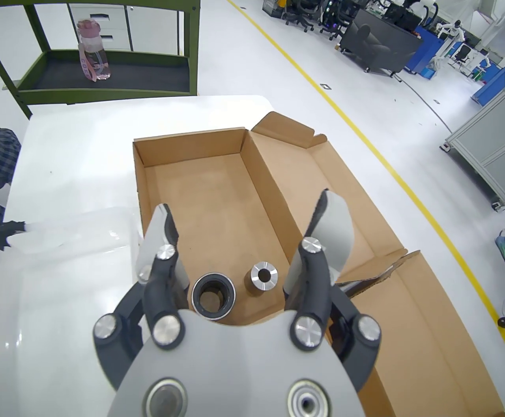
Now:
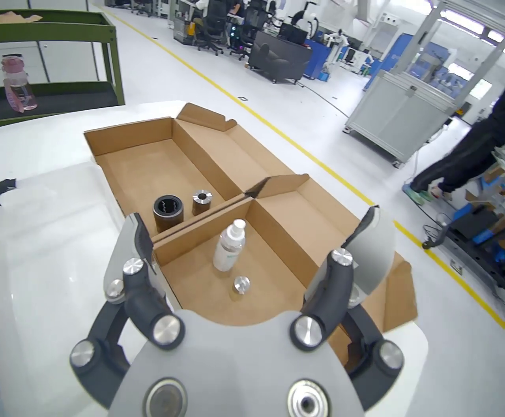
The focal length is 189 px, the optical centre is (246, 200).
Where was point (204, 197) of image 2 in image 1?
[267, 278]
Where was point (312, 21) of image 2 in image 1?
[429, 7]
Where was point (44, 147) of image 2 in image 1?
[93, 143]
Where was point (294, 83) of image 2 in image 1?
[391, 76]
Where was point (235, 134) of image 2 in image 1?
[320, 154]
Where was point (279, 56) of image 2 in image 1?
[380, 41]
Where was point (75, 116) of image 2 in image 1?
[136, 104]
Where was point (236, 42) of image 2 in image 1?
[330, 19]
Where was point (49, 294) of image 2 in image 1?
[55, 362]
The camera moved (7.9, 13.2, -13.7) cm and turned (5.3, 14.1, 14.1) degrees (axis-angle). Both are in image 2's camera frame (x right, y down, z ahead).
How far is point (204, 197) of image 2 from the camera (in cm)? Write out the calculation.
In image 1: (267, 278)
Lens distortion: small
Corrected for the turn = (267, 278) rotated by (-5.3, -14.1, -14.1) degrees = (242, 296)
Shift in y = 296 - 197 = 99 px
Pixels from centre = 296 - 200 = 96 px
Depth = (focal length × move down - pixels from centre × move ahead) / shift = (189 × 13.2 - 96 × (-13.7)) / 99 = (2494.8 - (-1315.2)) / 99 = 3810 / 99 = 38.5 cm
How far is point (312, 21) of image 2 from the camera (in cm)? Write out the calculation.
In image 1: (429, 7)
Lens distortion: too large to triangulate
Depth ≈ 260.4 cm
